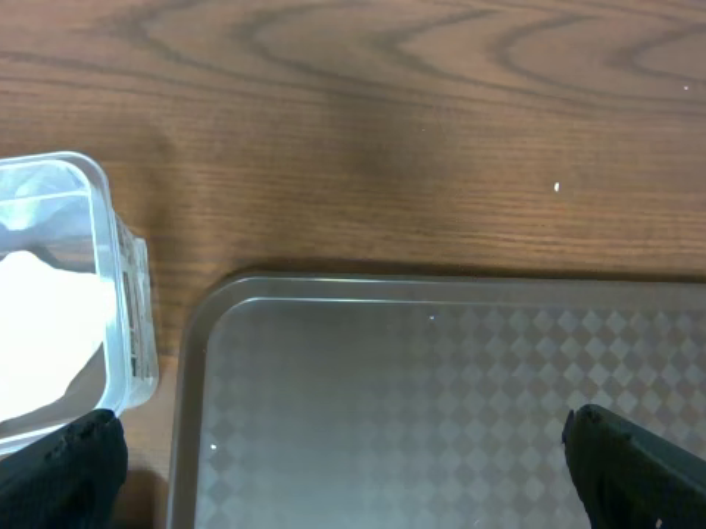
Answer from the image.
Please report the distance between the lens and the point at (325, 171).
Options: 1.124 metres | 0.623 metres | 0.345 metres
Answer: 0.345 metres
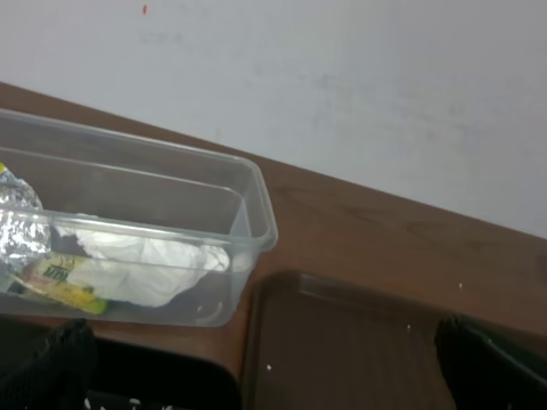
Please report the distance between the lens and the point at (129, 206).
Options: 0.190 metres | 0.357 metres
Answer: 0.357 metres
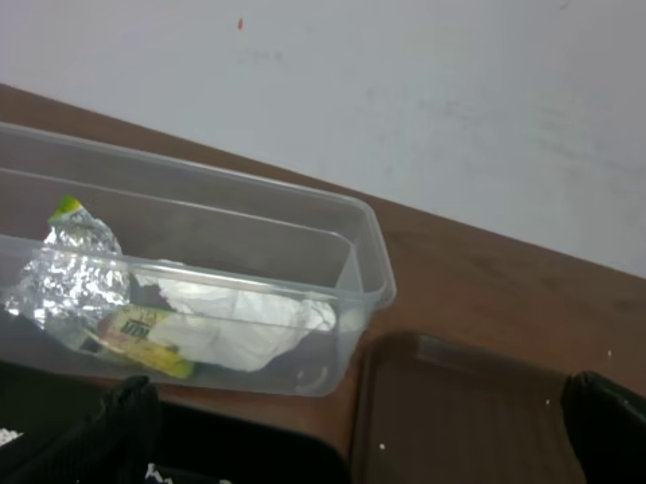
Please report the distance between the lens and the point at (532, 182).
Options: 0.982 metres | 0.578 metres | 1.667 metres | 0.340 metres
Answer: 0.578 metres
